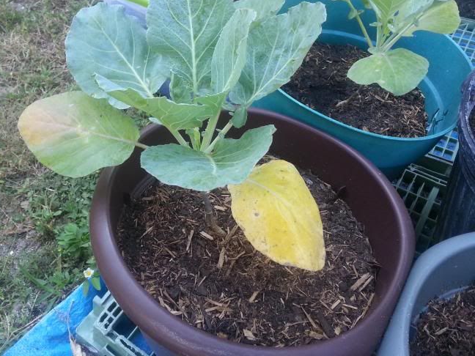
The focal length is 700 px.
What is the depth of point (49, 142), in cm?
79.6
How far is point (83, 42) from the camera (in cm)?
81.3
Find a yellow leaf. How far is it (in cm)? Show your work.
Location: (280, 216)
Edges: (252, 171), (314, 269)
Apparent size = √((314 - 252)² + (269 - 171)²) = 116 px
Physical size ≈ 12.6 cm
Distance from the camera = focal length · physical size / apparent size = 700 · 12.6 / 116 = 76.0 cm
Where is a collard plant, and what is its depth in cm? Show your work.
Location: (194, 115)
Edges: (73, 23), (319, 218)
Apparent size = √((319 - 73)² + (218 - 23)²) = 314 px
Physical size ≈ 35.9 cm
Distance from the camera = focal length · physical size / apparent size = 700 · 35.9 / 314 = 80.0 cm
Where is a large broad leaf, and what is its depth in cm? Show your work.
Location: (211, 163)
Edges: (145, 169), (268, 149)
Apparent size = √((268 - 145)² + (169 - 149)²) = 125 px
Physical size ≈ 13.1 cm
Distance from the camera = focal length · physical size / apparent size = 700 · 13.1 / 125 = 73.4 cm
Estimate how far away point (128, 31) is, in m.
0.835
